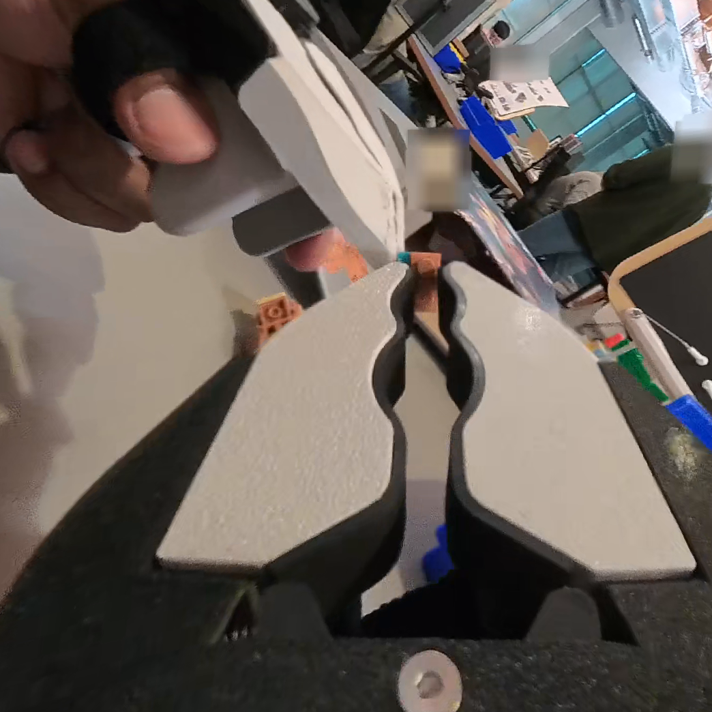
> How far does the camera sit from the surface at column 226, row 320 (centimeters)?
about 31.6 cm
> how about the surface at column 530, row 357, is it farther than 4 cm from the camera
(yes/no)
yes
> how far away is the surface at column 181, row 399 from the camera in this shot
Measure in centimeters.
about 26.5 cm
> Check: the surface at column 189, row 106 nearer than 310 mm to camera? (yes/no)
yes
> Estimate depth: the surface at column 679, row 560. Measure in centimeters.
about 6.3 cm
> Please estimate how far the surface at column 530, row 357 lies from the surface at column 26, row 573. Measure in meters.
about 0.075 m
